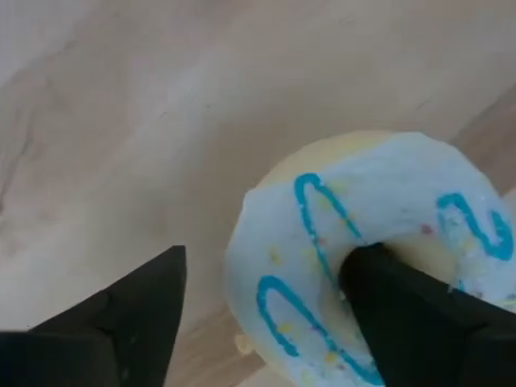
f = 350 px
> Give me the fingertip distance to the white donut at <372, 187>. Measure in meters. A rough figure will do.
0.04
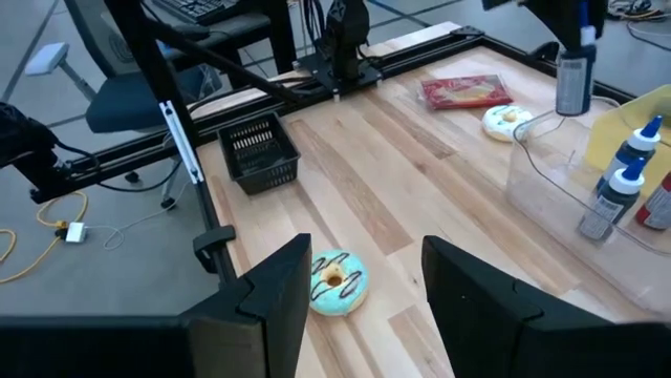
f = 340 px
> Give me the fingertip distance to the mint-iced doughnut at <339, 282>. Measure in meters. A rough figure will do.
0.31
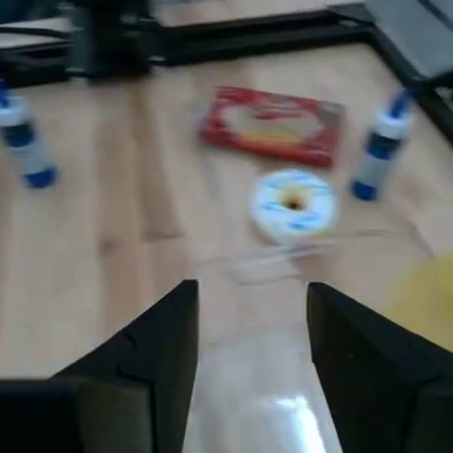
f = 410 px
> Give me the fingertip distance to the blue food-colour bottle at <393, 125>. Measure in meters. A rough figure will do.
0.30
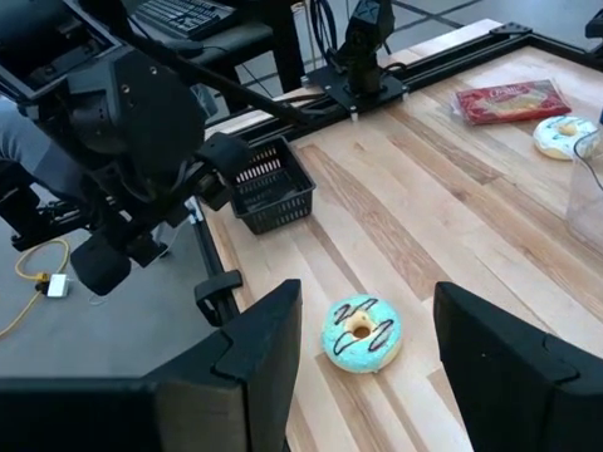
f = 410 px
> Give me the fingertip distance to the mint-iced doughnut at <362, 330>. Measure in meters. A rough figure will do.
0.32
